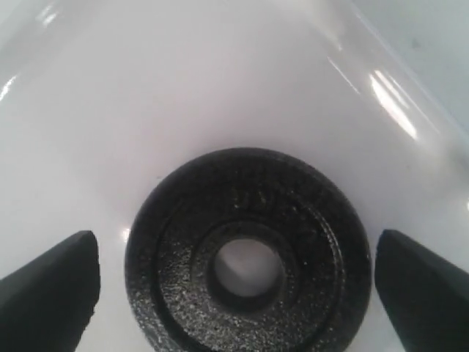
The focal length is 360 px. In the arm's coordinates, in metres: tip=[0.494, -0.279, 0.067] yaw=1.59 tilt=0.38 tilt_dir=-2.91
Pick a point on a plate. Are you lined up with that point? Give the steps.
Plate: at (249, 257)
Going straight down, the gripper lands at: (242, 239)
Error right in the picture ≈ 0.003 m
Error up in the picture ≈ -0.007 m
Picture right, in the arm's axes = (cos(yaw), sin(yaw)) = (cos(1.59), sin(1.59)) = (-0.019, 1.000)
Picture up, in the arm's axes = (-sin(yaw), cos(yaw)) = (-1.000, -0.019)
Move = error right × picture right + error up × picture up = 0.003 × (-0.019, 1.000) + (-0.007) × (-1.000, -0.019) = (0.007, 0.003) m
Target = tip + move = (0.494, -0.279) + (0.007, 0.003) = (0.501, -0.276) m
Distance to move = √(0.007² + 0.003²) = 0.008 m
Lined up (within 0.02 m)? 0.008 < 0.02, so yes
